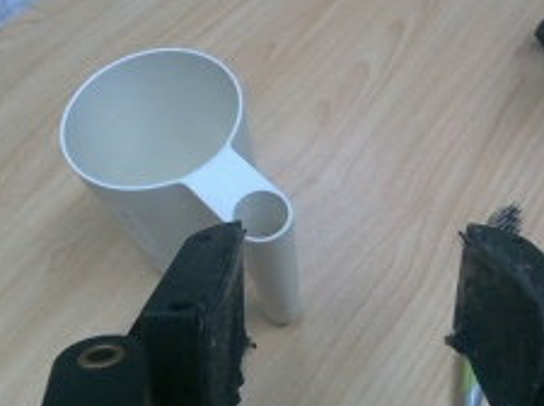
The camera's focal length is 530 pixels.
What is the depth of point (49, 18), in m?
0.39
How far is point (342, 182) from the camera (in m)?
0.31
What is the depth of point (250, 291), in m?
0.28
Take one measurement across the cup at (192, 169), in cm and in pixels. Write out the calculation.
Actual size ~ 13.1 cm
Edge pixels: (107, 66), (298, 297)
Apparent size = sqrt((298 - 107)**2 + (297 - 66)**2) = 300 px
